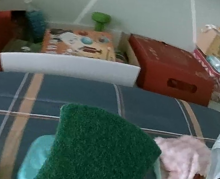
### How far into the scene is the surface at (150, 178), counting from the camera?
284 mm

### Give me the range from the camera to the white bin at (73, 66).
481 mm

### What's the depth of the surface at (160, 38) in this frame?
788 mm

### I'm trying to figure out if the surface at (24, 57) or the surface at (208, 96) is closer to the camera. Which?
the surface at (24, 57)

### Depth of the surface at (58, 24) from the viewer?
699 mm

